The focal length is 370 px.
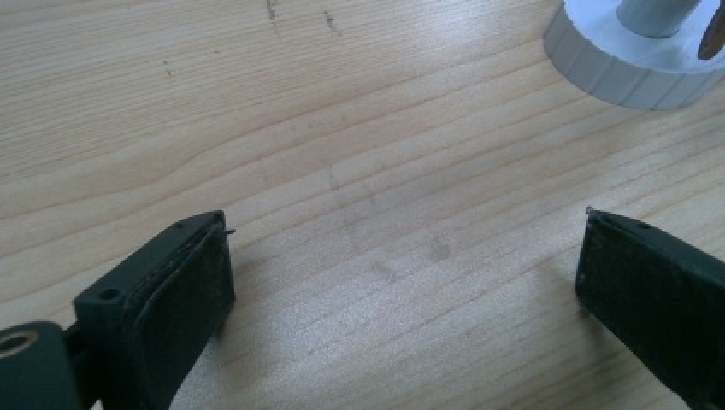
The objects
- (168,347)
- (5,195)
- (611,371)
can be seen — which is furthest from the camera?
(5,195)

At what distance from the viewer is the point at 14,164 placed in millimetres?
115

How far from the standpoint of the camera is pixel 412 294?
0.097 meters

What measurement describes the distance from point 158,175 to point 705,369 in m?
0.135

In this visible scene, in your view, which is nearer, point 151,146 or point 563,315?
point 563,315

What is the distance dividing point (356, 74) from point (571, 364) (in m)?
0.109

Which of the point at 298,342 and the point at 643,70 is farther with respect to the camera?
the point at 643,70

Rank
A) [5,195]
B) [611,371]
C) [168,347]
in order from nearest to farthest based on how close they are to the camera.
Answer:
[168,347] < [611,371] < [5,195]

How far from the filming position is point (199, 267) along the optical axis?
0.232 ft

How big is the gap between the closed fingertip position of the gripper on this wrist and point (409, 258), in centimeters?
1.5

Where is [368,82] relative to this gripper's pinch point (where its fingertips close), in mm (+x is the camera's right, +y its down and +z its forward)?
(-8, -50, 17)

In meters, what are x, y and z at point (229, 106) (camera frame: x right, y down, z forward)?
(-0.045, -0.033, 0.125)

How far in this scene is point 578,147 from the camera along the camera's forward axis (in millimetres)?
117

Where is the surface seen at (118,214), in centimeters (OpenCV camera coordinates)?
(-7.1, 0.3, 10.7)

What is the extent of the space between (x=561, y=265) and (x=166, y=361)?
9.5cm

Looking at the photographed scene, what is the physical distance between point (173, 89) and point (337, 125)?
0.197ft

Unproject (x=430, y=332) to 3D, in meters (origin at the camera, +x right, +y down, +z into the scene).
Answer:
(0.017, 0.032, 0.092)

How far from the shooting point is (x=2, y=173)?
11.3 cm

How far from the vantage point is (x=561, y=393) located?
0.086 m

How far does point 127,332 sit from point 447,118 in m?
0.104

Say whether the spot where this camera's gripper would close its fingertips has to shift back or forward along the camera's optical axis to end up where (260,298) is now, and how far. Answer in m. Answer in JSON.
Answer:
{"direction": "back", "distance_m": 0.017}

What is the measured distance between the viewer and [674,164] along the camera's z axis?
114mm

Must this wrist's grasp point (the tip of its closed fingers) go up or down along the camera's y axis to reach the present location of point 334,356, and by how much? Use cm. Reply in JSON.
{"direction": "down", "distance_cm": 2.9}

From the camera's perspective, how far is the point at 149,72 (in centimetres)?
13.2

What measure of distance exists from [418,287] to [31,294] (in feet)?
0.332

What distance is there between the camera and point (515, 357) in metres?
0.089
